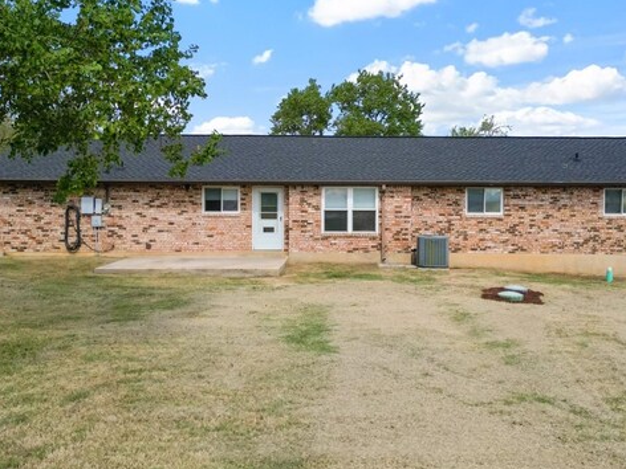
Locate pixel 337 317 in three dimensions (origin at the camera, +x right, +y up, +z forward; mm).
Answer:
(449, -1471, 9674)

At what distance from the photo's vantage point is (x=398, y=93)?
4793cm

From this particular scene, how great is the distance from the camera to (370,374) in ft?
21.2

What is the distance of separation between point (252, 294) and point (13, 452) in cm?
750

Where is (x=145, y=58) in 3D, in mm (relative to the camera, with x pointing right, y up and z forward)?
(-2294, 2418, 7463)

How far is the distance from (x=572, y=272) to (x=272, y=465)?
1483cm

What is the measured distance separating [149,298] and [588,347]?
8.21 metres

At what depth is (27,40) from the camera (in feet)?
19.9

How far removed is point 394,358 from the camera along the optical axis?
714 centimetres

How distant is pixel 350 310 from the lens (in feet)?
33.7

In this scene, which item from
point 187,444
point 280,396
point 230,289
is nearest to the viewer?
point 187,444

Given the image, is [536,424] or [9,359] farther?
[9,359]

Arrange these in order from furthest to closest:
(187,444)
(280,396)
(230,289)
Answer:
(230,289) > (280,396) > (187,444)

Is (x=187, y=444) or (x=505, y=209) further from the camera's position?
(x=505, y=209)

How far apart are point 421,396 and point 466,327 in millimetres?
3543

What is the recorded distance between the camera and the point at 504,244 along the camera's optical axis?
1668 centimetres

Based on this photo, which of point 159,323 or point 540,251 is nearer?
point 159,323

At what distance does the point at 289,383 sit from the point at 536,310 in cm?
631

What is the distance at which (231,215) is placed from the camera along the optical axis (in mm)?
17447

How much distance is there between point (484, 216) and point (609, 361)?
10111mm

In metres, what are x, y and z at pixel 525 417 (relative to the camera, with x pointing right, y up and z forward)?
(2.04, -1.75, 5.10)

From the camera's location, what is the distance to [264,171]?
1753 cm

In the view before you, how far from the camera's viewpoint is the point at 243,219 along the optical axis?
17458 mm
